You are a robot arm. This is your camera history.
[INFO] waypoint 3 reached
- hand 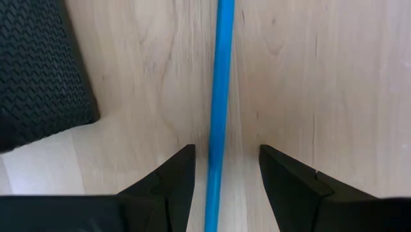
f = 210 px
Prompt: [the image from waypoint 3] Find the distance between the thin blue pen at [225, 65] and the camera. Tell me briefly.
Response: Close to 0.098 m.

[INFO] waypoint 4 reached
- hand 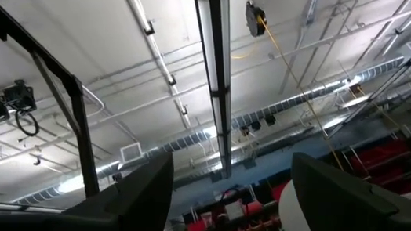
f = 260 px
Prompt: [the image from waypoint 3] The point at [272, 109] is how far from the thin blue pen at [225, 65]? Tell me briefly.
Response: Roughly 0.034 m in a straight line.

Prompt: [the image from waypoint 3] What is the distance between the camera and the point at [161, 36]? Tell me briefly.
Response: 0.101 m.

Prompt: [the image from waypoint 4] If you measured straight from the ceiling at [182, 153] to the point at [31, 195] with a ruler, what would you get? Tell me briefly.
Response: Roughly 2.668 m.

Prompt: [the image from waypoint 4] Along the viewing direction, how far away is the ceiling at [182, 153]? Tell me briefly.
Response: 5.137 m, roughly.

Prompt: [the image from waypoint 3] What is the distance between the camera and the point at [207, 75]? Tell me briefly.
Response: Somewhere near 0.104 m.

